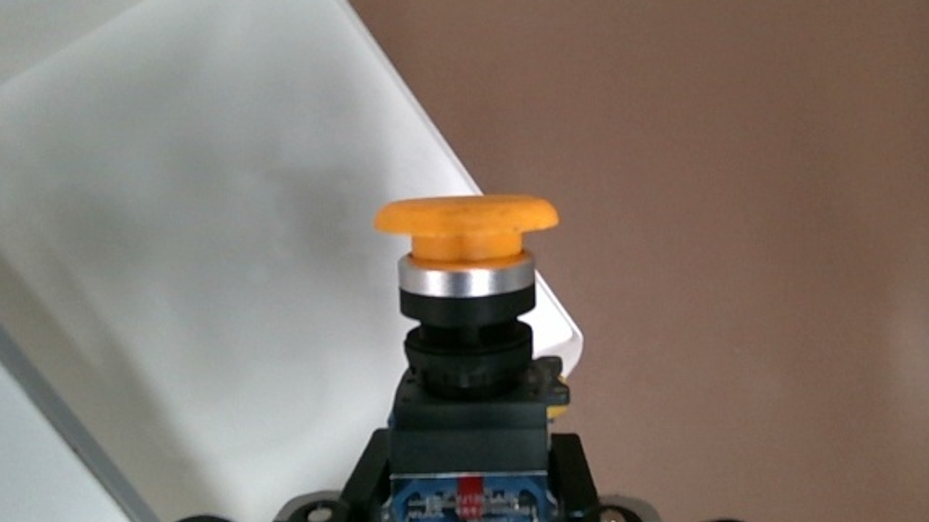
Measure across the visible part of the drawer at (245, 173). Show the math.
Real size: about 18.8 cm
Edges: (11, 338), (395, 69)
Apparent size = sqrt((395 - 11)^2 + (338 - 69)^2) = 469 px
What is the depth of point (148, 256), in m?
0.29
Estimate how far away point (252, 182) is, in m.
0.29
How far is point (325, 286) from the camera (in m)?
0.30
